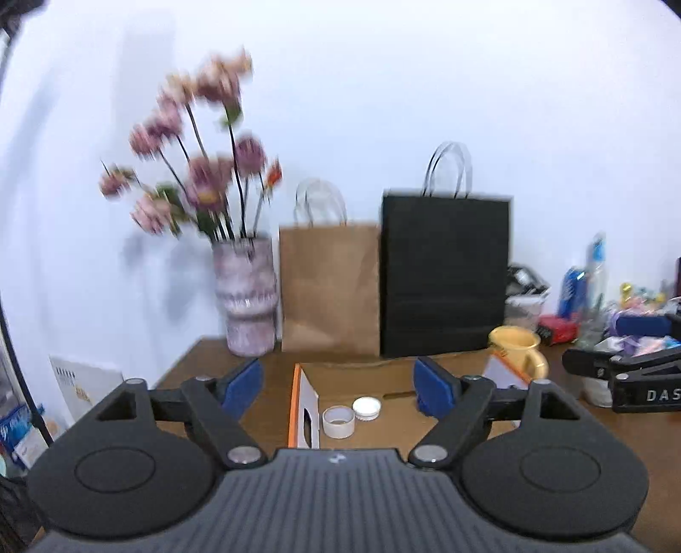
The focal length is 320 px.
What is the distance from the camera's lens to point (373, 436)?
39.4cm

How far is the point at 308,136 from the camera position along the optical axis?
2.048 feet

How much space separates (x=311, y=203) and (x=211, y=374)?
40.2 centimetres

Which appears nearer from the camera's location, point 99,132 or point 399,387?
point 399,387

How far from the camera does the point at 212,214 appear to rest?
0.557 meters

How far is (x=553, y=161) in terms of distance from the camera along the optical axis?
60.5 cm

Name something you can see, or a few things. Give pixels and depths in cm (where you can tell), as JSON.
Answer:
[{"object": "brown paper bag", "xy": [330, 290], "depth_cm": 63.7}, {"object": "white ring-shaped lid", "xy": [337, 421]}, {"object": "black paper bag", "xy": [443, 277], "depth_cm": 58.0}, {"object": "white cap", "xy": [367, 408], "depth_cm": 43.3}, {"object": "yellow mug", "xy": [518, 346], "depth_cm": 47.6}, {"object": "open cardboard box", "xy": [367, 375], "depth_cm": 47.9}]

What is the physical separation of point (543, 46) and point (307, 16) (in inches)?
23.92

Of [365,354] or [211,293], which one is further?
[211,293]

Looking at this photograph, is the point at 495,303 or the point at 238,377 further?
the point at 495,303

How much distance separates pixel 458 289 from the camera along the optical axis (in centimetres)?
58.2

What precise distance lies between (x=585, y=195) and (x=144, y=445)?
3.033 ft

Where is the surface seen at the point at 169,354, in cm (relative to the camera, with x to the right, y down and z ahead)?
(-46.3, 19.3, 77.0)

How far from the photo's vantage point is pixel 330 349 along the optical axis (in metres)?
0.643

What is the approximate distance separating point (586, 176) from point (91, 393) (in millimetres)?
1667

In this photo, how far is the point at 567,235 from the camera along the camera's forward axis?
25.60 inches

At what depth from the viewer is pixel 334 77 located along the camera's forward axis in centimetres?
58.7

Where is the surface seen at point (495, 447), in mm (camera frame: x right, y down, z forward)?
(35, 36, 57)
